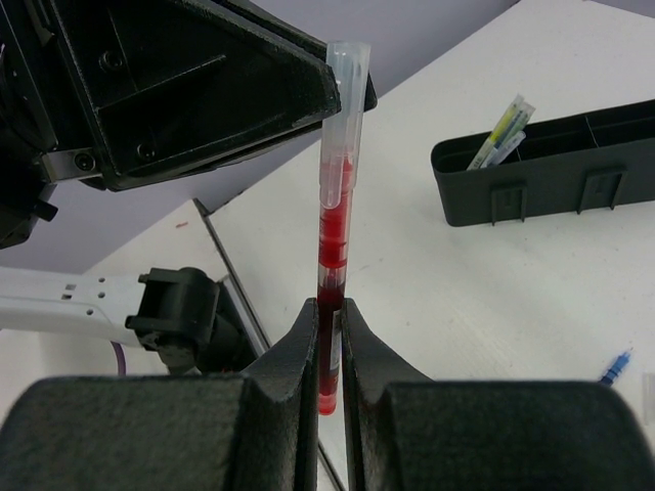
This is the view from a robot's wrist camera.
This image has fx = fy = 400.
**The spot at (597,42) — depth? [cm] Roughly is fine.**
58 centimeters

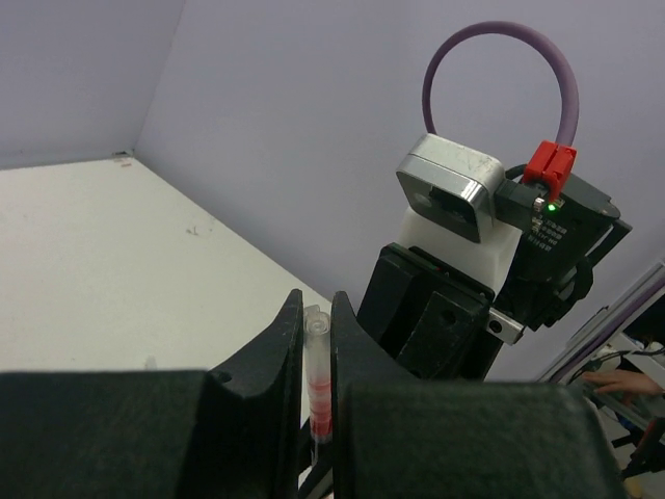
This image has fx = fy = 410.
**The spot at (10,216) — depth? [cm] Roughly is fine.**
59 centimeters

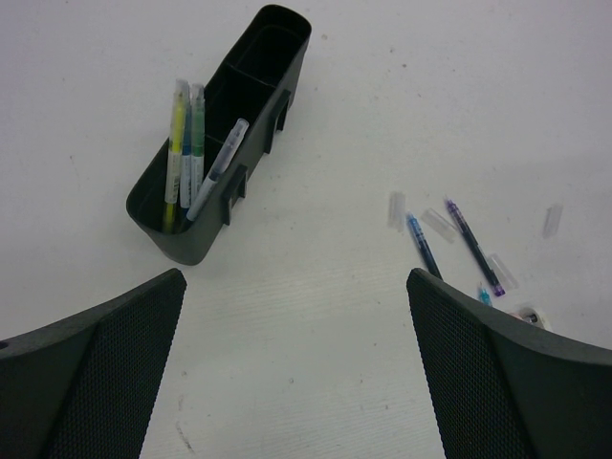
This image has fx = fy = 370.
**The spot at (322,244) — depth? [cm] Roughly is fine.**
38 centimeters

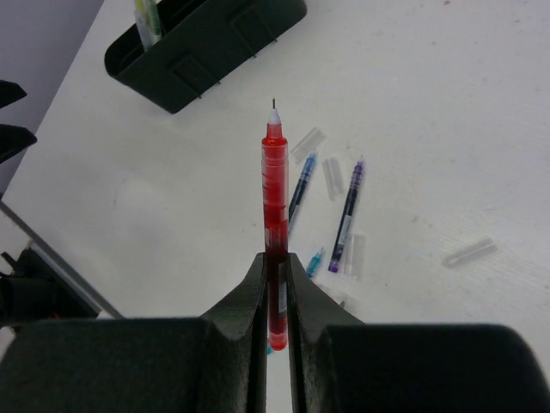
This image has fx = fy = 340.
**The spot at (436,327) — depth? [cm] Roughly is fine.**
3 centimeters

